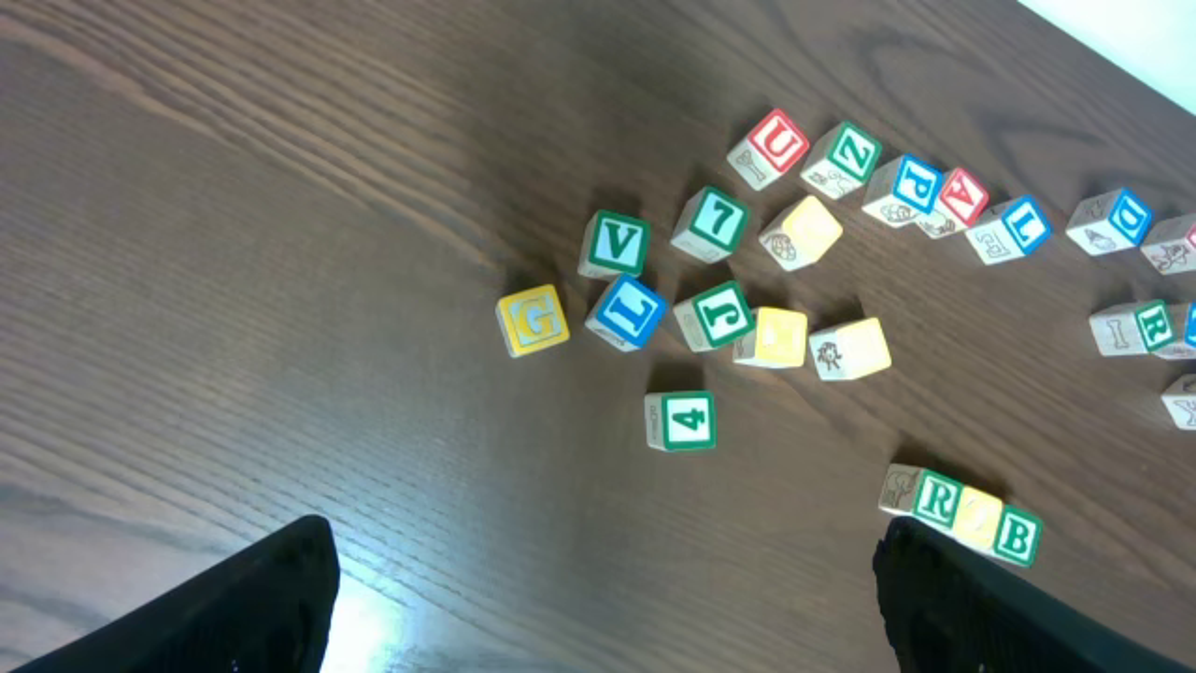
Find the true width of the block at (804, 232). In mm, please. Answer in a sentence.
For the block at (804, 232), the width is 40 millimetres.

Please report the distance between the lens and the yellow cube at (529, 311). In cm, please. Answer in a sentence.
The camera is separated from the yellow cube at (529, 311) by 31.0 centimetres.

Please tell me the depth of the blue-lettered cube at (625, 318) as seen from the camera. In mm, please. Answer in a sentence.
From the viewpoint of this photo, the blue-lettered cube at (625, 318) is 322 millimetres away.

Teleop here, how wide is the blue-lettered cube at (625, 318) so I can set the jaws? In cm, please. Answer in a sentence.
A gripper closing on the blue-lettered cube at (625, 318) needs an opening of about 3.3 centimetres.

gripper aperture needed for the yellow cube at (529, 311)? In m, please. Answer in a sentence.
The yellow cube at (529, 311) is approximately 0.032 metres in width.

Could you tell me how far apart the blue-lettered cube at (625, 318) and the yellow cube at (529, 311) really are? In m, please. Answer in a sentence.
The estimated distance from the yellow cube at (529, 311) to the blue-lettered cube at (625, 318) is 0.050 metres.

